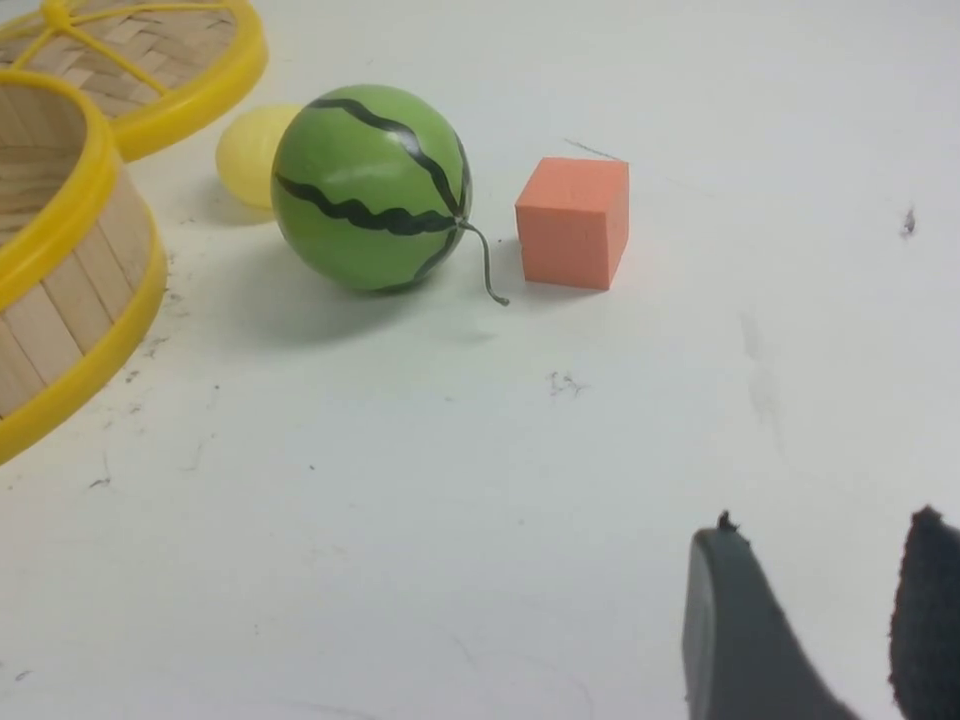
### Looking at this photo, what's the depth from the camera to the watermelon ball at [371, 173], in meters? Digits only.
0.317

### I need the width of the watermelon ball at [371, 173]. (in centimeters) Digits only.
7.4

